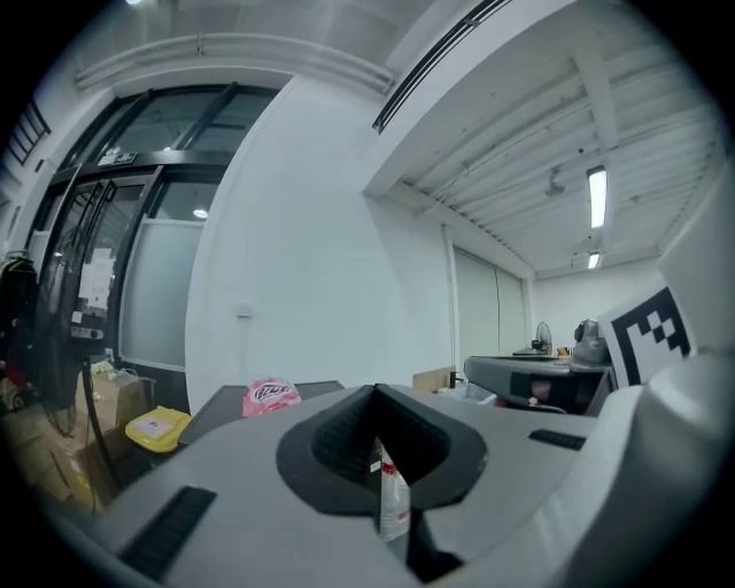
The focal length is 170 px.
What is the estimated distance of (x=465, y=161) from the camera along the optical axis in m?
1.25

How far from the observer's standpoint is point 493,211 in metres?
1.88

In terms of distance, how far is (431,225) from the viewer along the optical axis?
6.142ft

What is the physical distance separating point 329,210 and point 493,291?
3.02 meters

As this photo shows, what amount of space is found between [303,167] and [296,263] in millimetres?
894

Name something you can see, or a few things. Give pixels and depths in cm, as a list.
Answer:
- pink packet [272,396]: 53.9 cm

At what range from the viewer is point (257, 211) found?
1031 mm

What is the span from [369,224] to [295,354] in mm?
1193

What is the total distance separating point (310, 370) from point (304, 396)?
436mm

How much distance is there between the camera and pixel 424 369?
153.9cm

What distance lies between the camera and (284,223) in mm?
1113

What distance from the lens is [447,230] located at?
1.97m

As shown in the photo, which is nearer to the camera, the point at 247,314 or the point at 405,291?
the point at 247,314

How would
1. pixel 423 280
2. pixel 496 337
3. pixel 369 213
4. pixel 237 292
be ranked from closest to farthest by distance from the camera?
pixel 237 292
pixel 369 213
pixel 423 280
pixel 496 337

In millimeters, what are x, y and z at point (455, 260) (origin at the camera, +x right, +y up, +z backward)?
(1211, 529, -2291)

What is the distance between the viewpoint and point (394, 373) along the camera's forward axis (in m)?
1.38

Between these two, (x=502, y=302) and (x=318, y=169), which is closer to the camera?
(x=318, y=169)

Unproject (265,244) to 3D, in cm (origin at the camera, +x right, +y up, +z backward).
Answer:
(-70.6, 36.1, -104.2)
